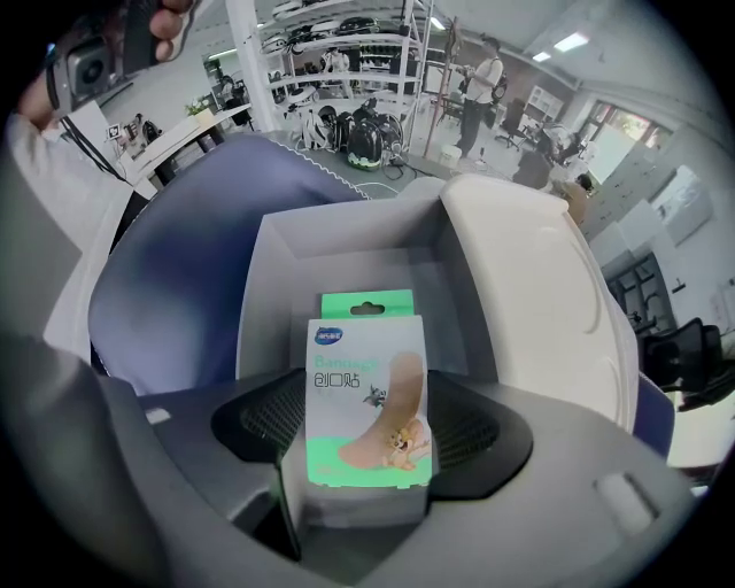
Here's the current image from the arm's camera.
depth at point (312,138): 1.44 m
camera range to point (236,222): 0.14 m
farther from lens, point (309,134) or point (509,176): point (509,176)
